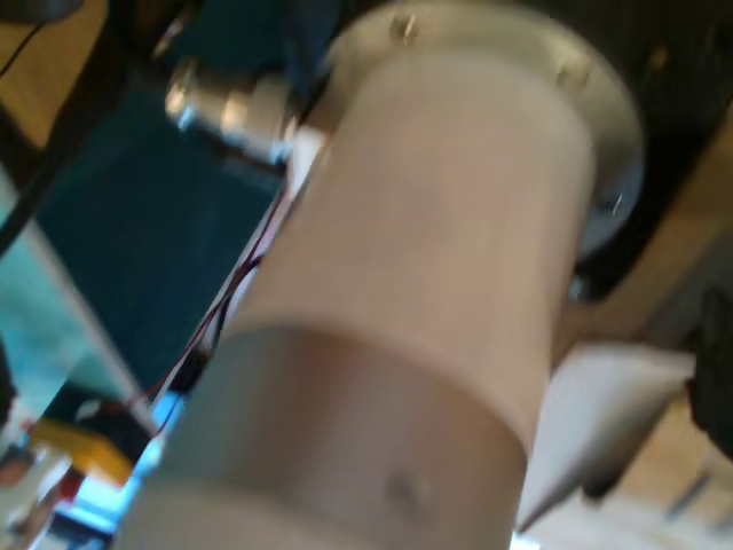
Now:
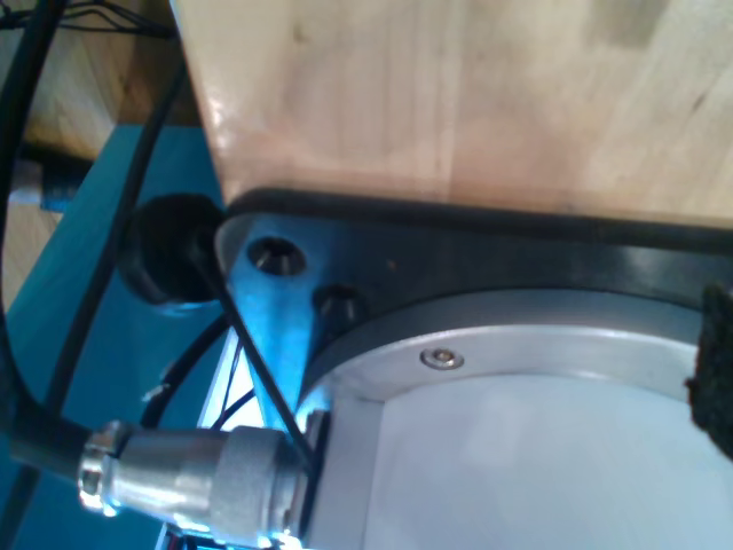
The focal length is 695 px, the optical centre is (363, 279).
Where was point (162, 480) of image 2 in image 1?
[218, 101]
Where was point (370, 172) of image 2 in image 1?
out of view
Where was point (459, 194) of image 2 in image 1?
out of view
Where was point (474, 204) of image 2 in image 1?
out of view
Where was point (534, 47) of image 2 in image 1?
out of view
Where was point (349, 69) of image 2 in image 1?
out of view
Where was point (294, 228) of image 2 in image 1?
out of view
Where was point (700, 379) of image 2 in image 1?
moved
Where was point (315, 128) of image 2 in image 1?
out of view
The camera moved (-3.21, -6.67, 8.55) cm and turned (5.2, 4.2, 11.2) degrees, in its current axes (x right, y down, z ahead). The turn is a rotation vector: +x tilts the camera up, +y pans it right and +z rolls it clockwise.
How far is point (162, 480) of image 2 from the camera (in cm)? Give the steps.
Match in image 1: (218, 101)
Lens distortion: small
Corrected for the turn = (218, 101) rotated by (-5.2, -4.2, -11.2) degrees = (141, 200)
Disparity in y = 200 - 480 = -280 px
Pixels from centre = 200 - 279 = -79 px
Depth = (focal length · move down - pixels from centre · move ahead) / disparity = (695 · (-6.67) - (-79) · 8.55) / (-280) = (-4635.65 - (-675.45)) / (-280) = -3960.2 / (-280) = 14.1 cm
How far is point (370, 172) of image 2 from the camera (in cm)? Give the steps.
Match in image 1: out of view, so can't triangulate
Depth ≈ 11.7 cm
